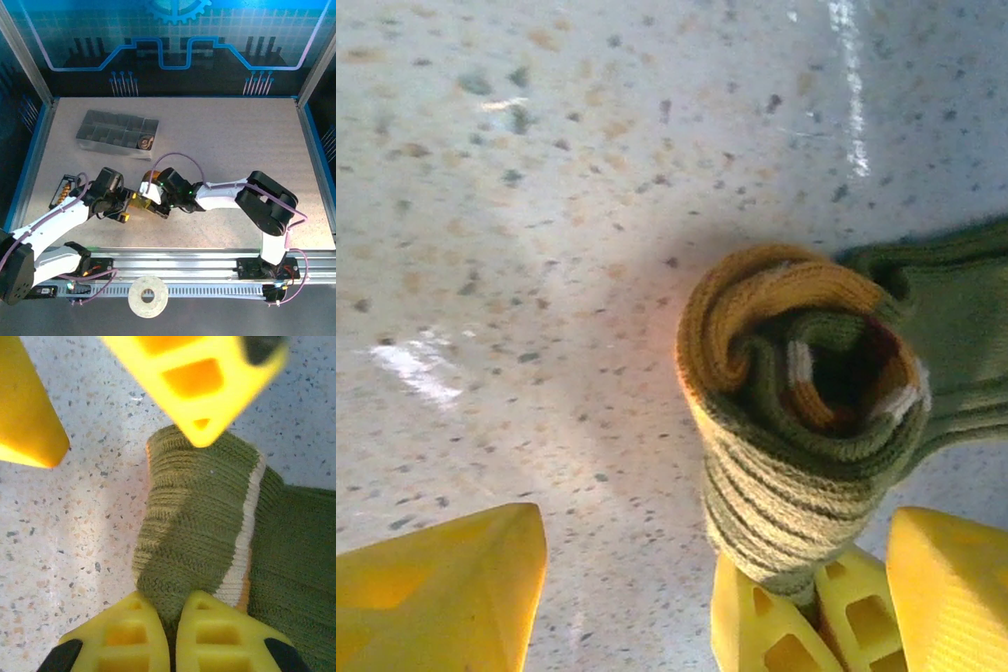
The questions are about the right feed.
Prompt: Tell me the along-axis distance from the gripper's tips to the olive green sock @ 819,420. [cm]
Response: 2 centimetres

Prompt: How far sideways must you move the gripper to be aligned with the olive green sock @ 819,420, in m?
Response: right: 0.02 metres

